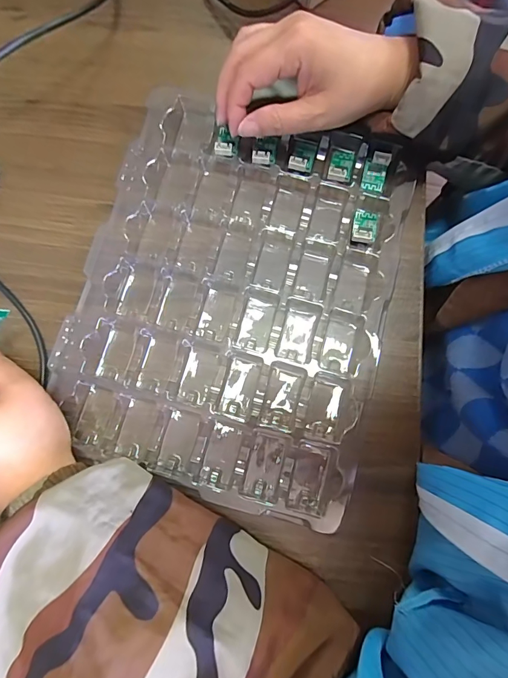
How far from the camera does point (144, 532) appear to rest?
21.0 cm

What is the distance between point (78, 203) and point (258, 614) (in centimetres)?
29.8

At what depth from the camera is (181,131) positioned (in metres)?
0.318

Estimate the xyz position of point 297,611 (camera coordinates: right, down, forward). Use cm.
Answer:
(2.4, 14.9, 22.2)

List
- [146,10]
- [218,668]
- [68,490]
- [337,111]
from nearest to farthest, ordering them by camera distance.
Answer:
[218,668] < [68,490] < [337,111] < [146,10]

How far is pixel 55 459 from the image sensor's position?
0.230m

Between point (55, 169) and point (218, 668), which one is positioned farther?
point (55, 169)

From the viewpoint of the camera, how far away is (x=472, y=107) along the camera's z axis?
26.4cm

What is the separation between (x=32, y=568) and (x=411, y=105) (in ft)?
1.092

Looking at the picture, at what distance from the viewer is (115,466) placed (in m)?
0.227

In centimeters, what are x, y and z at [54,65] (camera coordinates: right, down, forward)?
(-16.6, -22.8, 33.6)

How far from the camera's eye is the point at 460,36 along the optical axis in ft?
0.818

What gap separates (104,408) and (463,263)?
259 millimetres

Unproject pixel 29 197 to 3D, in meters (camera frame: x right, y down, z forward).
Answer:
(-0.172, -0.108, 0.310)

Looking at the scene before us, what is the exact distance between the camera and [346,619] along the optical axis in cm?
22.5

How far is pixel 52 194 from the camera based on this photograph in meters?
0.311

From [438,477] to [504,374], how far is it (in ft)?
0.221

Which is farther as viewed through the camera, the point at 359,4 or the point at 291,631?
the point at 359,4

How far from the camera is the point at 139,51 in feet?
1.099

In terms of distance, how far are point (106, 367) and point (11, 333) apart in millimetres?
75

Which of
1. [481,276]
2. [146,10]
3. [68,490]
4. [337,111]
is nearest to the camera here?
[68,490]

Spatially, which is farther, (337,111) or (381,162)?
(381,162)

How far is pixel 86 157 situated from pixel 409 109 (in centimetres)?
23.7
